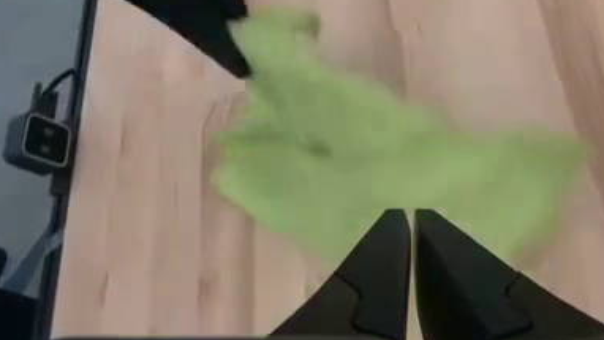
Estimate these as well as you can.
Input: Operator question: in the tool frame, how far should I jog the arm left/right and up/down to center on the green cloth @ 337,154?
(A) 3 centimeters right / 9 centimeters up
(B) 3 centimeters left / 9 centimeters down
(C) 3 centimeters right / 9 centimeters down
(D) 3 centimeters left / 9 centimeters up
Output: (B) 3 centimeters left / 9 centimeters down
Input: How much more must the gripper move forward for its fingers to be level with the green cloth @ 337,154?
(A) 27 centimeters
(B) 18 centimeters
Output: (A) 27 centimeters
